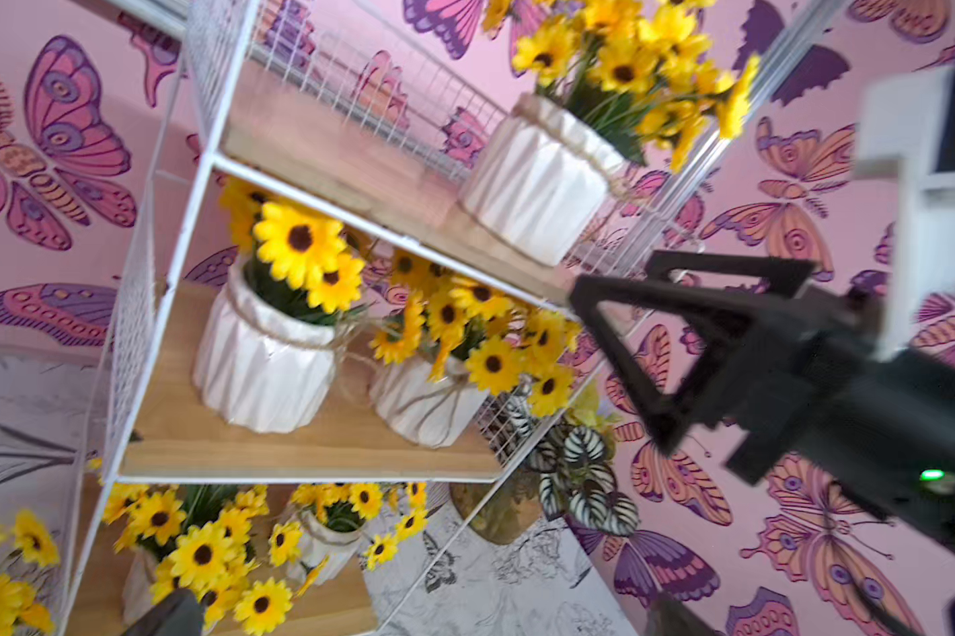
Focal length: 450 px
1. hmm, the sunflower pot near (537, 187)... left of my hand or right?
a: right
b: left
a: right
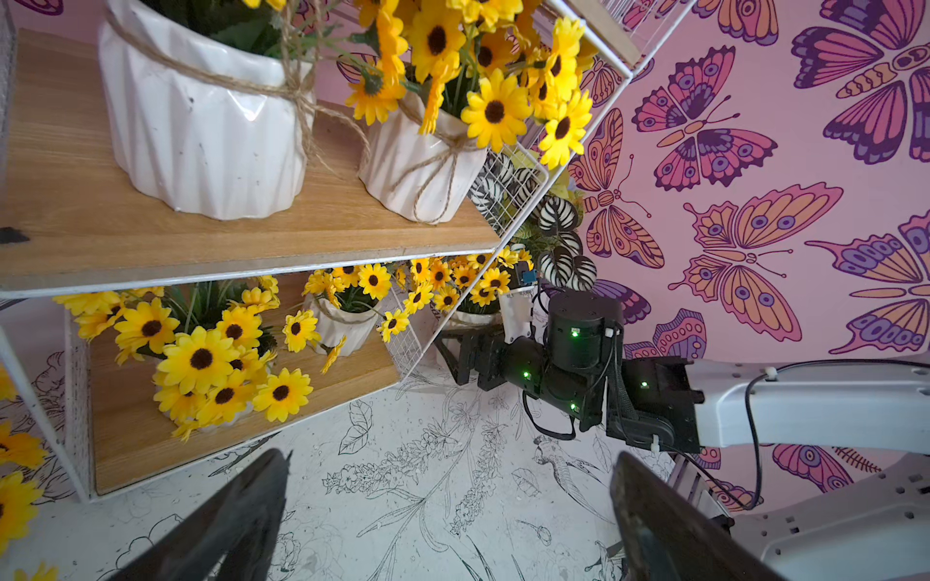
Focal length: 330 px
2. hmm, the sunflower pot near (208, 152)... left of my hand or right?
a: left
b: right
a: left
